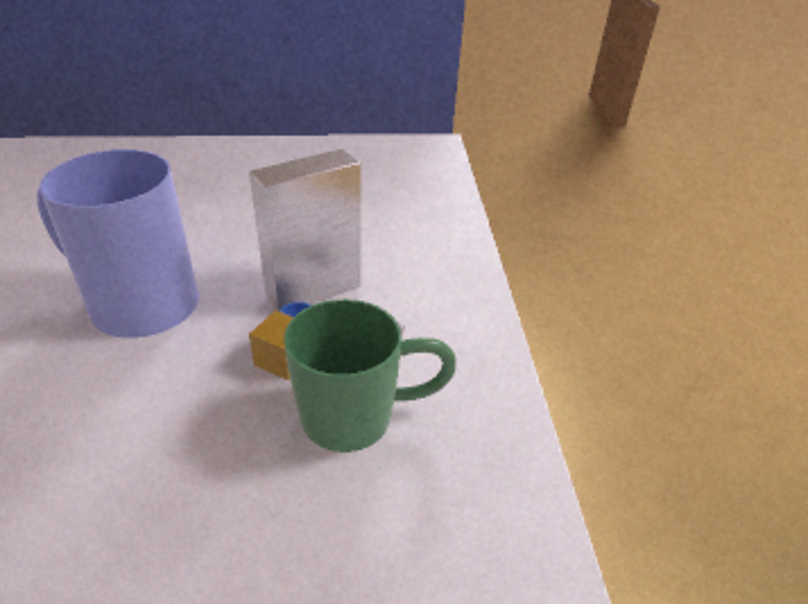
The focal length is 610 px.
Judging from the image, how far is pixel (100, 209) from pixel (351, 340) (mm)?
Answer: 195mm.
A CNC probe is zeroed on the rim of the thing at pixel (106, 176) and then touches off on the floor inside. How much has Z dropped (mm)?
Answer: 115mm.
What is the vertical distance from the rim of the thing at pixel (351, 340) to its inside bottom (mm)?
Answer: 74mm.
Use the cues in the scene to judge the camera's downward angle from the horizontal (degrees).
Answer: 38 deg.
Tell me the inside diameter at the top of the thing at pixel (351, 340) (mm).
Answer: 70mm.
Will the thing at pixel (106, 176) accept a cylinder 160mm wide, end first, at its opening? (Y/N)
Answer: N.
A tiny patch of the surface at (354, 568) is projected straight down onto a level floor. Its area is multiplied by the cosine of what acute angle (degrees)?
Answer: 0 deg.
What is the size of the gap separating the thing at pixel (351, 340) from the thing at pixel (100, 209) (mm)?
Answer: 137mm.
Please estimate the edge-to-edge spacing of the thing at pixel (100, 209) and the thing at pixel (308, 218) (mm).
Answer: 58mm.
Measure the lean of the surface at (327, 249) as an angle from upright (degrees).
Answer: 0 deg.
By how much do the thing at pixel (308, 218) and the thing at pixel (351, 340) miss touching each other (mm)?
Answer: 91mm.
